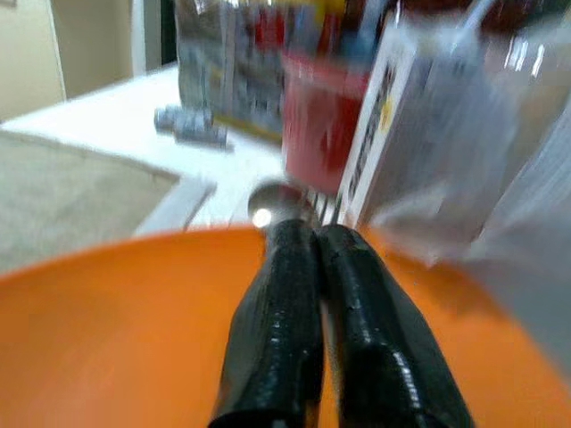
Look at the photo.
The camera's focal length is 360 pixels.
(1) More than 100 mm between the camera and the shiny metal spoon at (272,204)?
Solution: yes
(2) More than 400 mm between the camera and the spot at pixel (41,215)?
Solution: no
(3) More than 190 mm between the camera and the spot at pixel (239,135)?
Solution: yes
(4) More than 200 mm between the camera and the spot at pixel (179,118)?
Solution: yes
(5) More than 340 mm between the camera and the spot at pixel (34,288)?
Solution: no
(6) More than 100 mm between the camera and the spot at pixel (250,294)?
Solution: no
